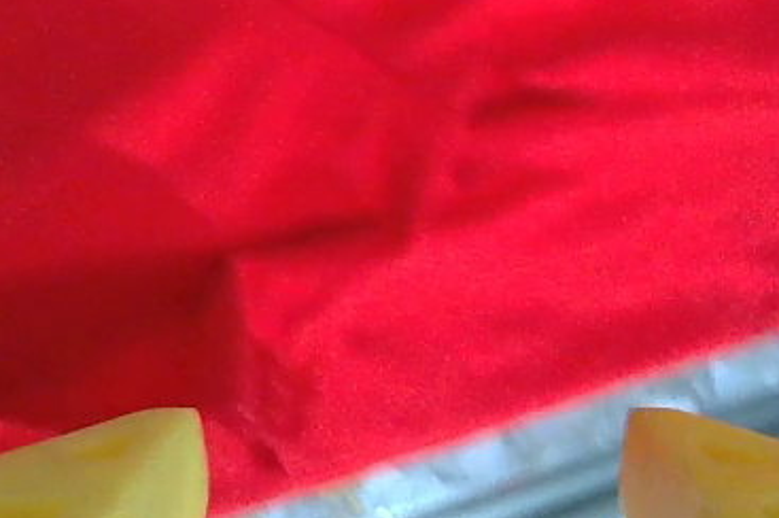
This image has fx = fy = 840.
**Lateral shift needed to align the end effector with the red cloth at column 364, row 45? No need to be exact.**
1 cm to the left

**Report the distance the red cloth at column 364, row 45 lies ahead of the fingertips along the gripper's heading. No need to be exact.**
~12 cm

